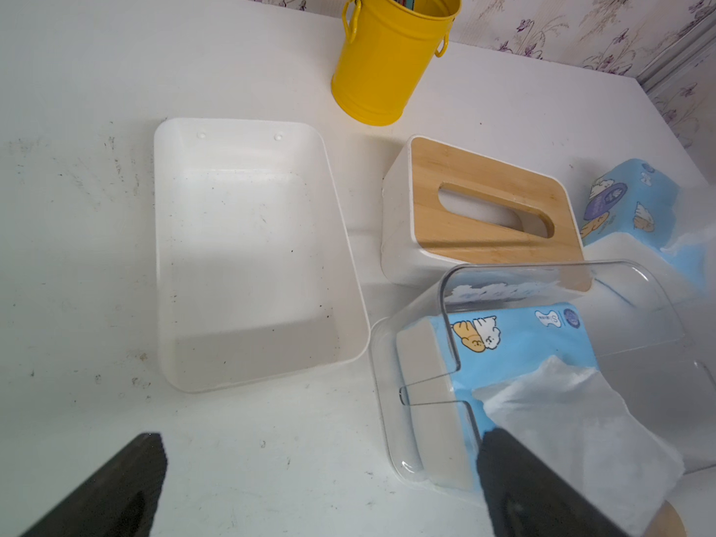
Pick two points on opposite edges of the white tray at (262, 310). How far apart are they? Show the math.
True size ~ 18.6 cm
Edges: (259, 120), (264, 378)
Apparent size = sqrt((264 - 259)**2 + (378 - 120)**2) = 258 px
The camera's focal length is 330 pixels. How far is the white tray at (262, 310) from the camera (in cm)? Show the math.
Depth = focal length * true size / apparent size = 330 * 18.6 / 258 = 23.8 cm
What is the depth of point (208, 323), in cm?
24.4
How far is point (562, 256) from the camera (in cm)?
29.2
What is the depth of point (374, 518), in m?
0.223
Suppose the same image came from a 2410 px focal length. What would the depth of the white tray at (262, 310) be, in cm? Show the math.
Depth = focal length * true size / apparent size = 2410 * 18.6 / 258 = 173.7 cm
